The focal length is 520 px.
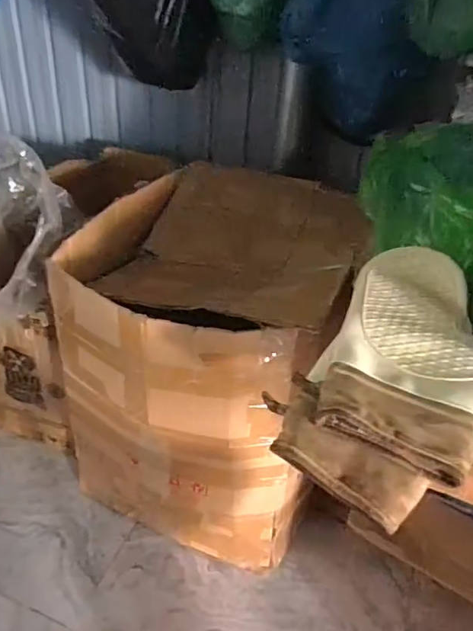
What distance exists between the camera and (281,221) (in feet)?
3.360

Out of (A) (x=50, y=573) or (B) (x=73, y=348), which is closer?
(B) (x=73, y=348)

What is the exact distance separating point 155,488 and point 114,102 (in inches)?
39.09

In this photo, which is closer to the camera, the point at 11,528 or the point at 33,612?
the point at 33,612

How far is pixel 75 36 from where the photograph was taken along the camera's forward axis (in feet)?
4.249

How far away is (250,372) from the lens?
67.0 centimetres

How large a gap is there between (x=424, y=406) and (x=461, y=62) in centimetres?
64.7

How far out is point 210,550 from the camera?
38.65 inches

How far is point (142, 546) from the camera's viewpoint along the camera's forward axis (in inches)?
38.81

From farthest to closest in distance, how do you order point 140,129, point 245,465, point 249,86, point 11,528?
point 140,129 > point 249,86 > point 11,528 > point 245,465

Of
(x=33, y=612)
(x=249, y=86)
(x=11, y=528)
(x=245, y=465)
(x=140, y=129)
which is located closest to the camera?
(x=245, y=465)

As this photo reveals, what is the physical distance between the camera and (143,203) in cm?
96.1

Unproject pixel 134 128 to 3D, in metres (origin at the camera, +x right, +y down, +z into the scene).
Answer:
(-0.274, -0.503, 1.381)

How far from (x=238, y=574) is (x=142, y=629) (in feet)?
0.605

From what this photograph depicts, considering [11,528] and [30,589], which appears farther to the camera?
[11,528]

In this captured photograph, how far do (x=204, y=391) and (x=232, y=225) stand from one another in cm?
44.2

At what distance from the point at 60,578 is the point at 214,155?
988 millimetres

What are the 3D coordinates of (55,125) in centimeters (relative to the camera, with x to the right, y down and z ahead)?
(-51.5, -54.1, 146.4)

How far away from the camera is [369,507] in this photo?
41.5 cm

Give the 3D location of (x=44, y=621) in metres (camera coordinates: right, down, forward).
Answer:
(-0.311, 0.495, 0.851)

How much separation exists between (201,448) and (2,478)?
57.2 cm

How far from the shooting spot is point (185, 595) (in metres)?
0.899

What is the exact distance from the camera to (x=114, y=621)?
2.879ft
